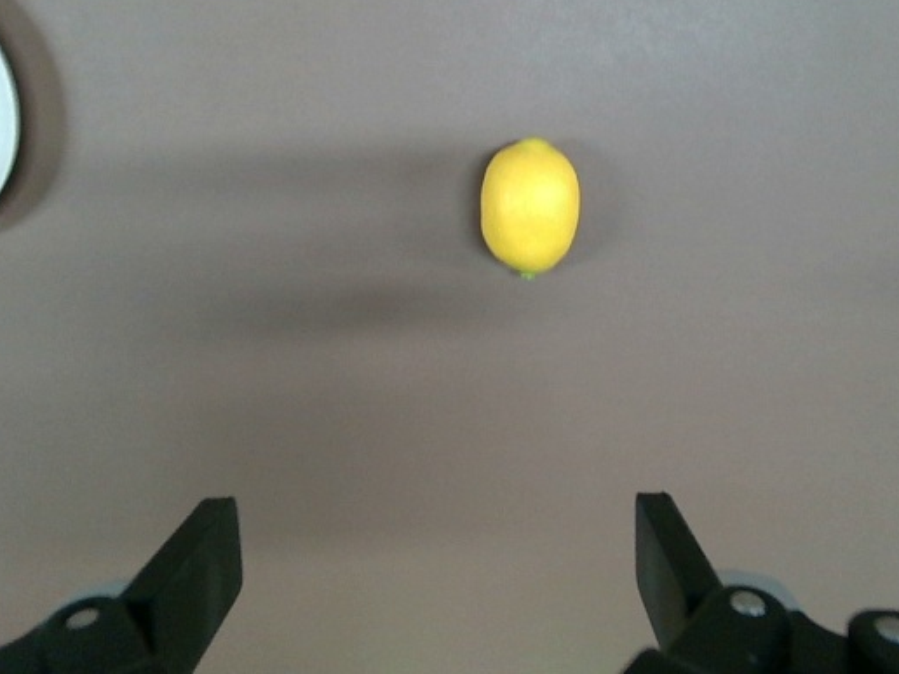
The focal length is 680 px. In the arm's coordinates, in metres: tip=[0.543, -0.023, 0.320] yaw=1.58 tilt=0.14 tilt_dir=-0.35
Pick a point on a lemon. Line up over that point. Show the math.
Lemon: at (532, 185)
Spot straight below the gripper: (483, 243)
Error right in the image: about 0.029 m
Error up in the image: about 0.040 m
Image right, in the arm's axes = (cos(yaw), sin(yaw)) = (cos(1.58), sin(1.58)) = (-0.009, 1.000)
Image up, in the arm's axes = (-sin(yaw), cos(yaw)) = (-1.000, -0.009)
Move = error right * image right + error up * image up = 0.029 * (-0.009, 1.000) + 0.040 * (-1.000, -0.009) = (-0.040, 0.029) m
New position = tip + move = (0.543, -0.023) + (-0.040, 0.029) = (0.503, 0.006) m
Distance to move = sqrt((-0.040)^2 + 0.029^2) = 0.049 m
Lined up before moving (within 0.02 m)? 0.049 >= 0.02, so no
